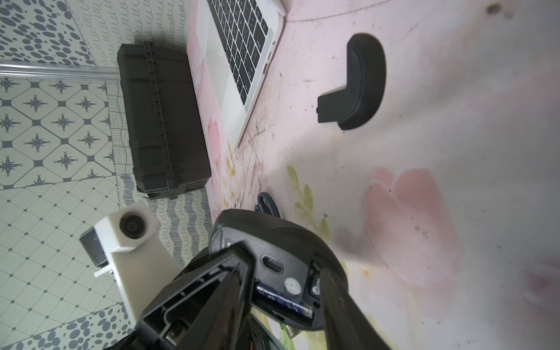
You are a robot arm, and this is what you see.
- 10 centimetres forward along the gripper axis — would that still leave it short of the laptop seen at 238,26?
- yes
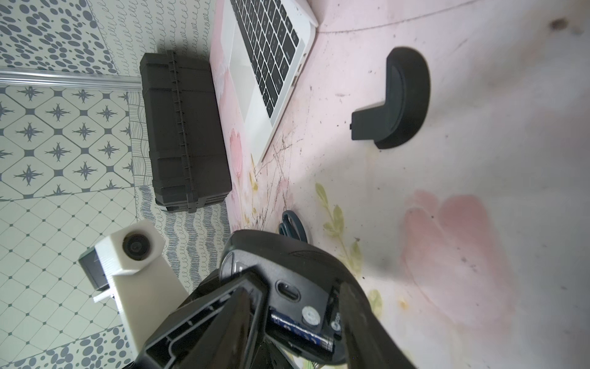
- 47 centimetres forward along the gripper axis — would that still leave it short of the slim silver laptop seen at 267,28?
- no
